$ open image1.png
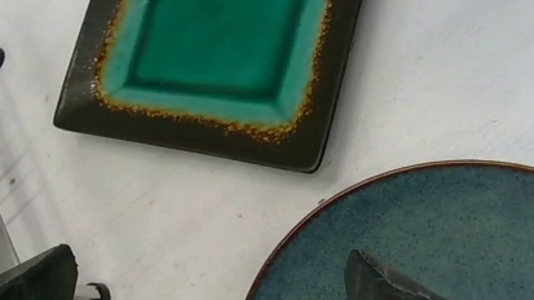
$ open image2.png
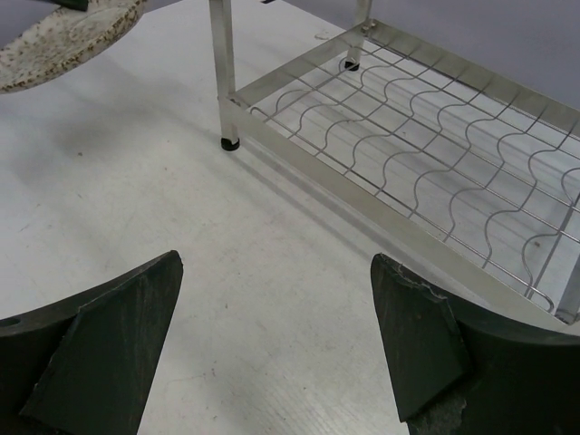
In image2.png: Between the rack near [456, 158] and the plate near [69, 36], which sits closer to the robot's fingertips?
The plate.
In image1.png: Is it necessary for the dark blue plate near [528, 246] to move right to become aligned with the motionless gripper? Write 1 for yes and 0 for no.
0
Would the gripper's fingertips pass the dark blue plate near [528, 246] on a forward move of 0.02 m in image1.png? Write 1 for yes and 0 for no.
0
